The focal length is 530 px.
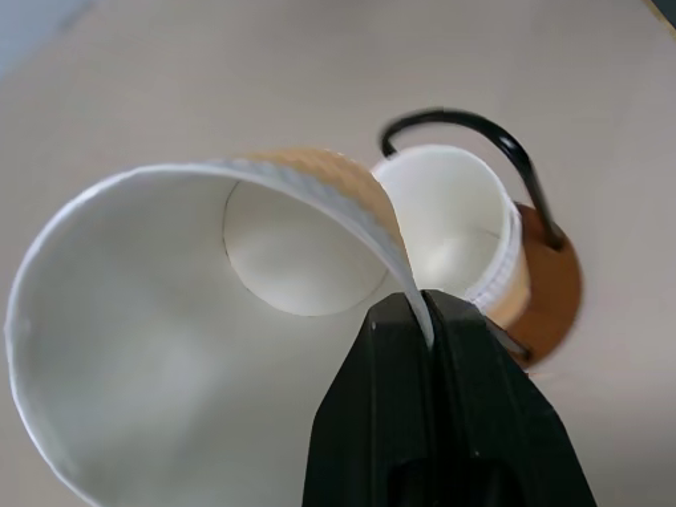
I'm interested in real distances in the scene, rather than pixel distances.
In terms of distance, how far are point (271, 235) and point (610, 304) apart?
206mm

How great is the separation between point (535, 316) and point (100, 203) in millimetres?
256

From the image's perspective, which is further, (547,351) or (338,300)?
(547,351)

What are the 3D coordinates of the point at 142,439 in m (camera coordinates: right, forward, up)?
(-0.038, 0.100, -0.036)

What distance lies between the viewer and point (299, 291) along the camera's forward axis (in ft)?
0.530

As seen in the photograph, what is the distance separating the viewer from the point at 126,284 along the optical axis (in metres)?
0.102

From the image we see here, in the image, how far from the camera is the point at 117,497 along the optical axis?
0.088 metres

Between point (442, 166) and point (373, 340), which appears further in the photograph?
point (442, 166)

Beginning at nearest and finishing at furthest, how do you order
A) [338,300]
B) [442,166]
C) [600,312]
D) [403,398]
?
[403,398], [338,300], [442,166], [600,312]

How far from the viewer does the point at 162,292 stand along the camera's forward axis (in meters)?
0.123

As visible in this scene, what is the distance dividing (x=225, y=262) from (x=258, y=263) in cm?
1.0

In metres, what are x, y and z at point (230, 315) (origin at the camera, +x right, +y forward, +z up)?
(-0.031, 0.151, -0.018)

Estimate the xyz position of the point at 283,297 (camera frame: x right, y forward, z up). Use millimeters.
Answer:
(-17, 162, -14)

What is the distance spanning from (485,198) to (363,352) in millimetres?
173

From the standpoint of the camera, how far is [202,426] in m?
0.116

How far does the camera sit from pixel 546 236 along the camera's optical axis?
276 millimetres

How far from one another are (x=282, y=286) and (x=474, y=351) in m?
0.097

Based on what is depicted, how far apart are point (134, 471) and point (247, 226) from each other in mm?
76

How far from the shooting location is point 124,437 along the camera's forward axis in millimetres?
96

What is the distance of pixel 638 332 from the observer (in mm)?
263

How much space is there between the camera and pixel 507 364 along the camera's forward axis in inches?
2.71

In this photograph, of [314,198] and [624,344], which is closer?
[314,198]

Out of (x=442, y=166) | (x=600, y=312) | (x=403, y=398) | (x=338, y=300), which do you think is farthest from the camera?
(x=600, y=312)
